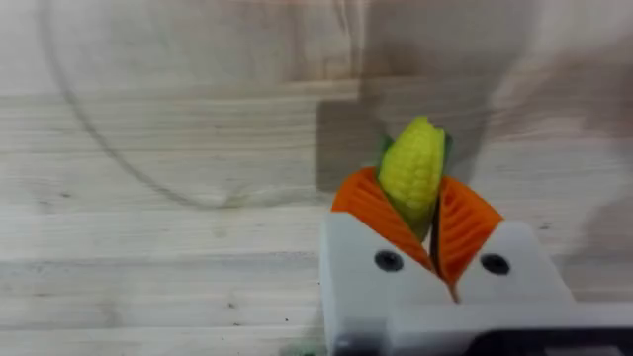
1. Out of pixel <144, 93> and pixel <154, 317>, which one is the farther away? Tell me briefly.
I think pixel <154, 317>.
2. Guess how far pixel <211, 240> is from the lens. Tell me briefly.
Approximately 27.1 centimetres.
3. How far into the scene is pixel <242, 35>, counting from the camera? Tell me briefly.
It's 20.1 centimetres away.
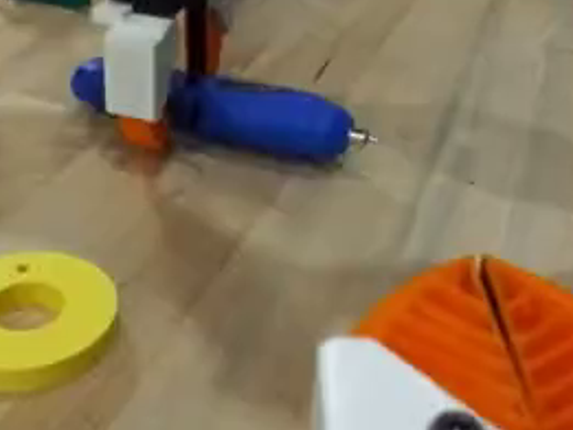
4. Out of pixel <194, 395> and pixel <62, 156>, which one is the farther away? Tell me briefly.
I think pixel <62, 156>.
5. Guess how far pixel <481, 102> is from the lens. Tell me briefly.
Approximately 66.5 centimetres.
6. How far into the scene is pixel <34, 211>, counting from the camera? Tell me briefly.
It's 48.7 centimetres away.
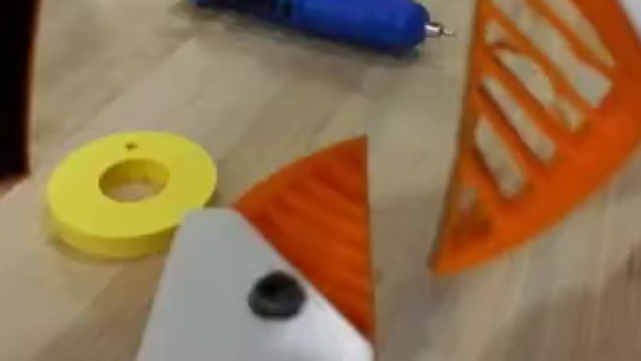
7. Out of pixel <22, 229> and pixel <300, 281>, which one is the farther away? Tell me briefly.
I think pixel <22, 229>.
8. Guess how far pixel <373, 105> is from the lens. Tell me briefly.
Approximately 49.5 centimetres.
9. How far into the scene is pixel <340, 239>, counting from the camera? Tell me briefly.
It's 12.2 centimetres away.
